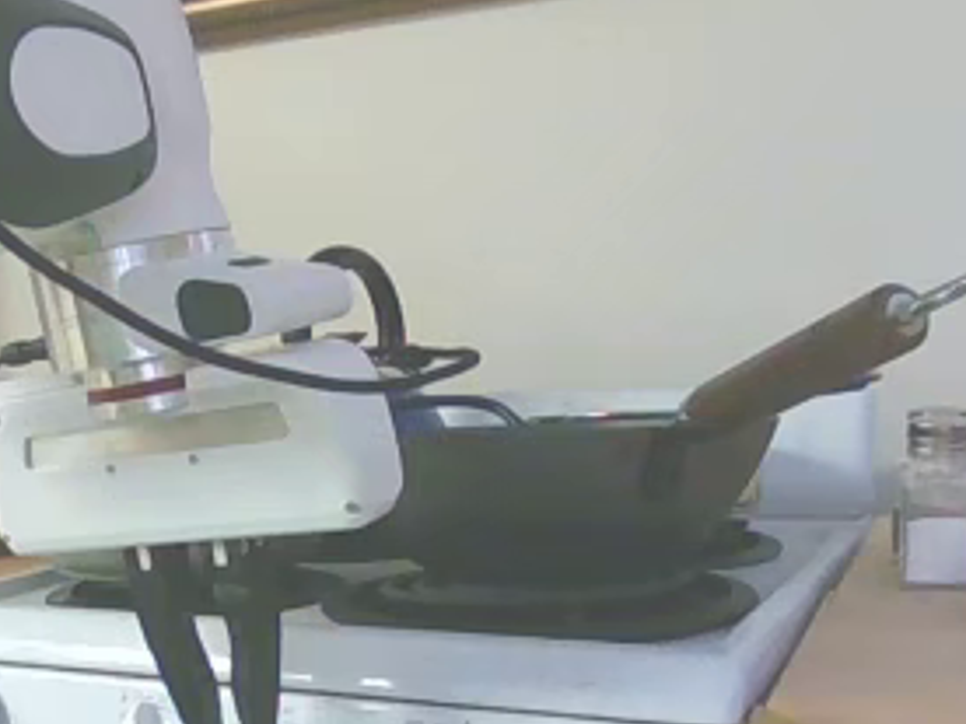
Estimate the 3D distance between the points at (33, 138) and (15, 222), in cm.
3.0
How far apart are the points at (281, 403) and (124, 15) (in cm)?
16.0
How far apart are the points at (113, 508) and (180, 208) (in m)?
0.13
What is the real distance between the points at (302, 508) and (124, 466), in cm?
9.0
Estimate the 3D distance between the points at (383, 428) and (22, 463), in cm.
17.4
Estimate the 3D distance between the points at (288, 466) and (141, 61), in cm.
16.2
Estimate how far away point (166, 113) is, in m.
0.54
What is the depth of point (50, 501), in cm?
61.9
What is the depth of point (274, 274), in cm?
55.0
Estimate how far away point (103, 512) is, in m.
0.60
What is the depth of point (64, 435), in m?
0.61
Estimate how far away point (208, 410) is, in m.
0.56
